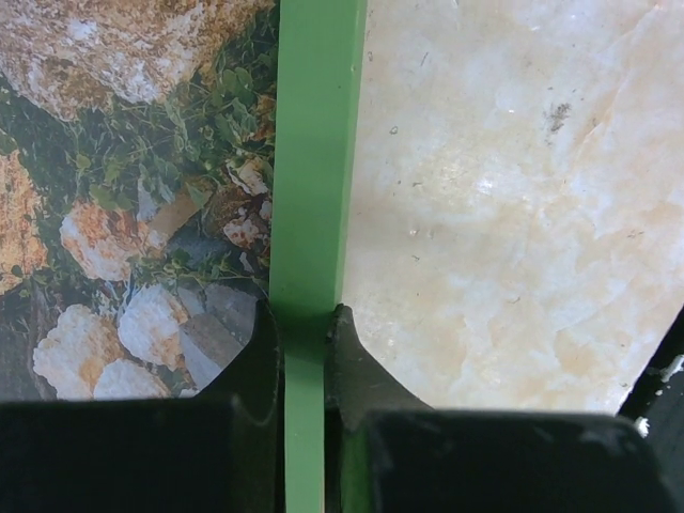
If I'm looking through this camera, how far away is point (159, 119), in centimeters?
About 14.5cm.
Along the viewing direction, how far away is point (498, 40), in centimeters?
Close to 16.9cm.
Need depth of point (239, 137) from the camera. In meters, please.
Somewhere near 0.143m.
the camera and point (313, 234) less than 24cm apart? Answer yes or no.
yes
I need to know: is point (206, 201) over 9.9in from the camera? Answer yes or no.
no
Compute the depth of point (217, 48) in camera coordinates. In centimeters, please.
Estimated at 13.6cm.
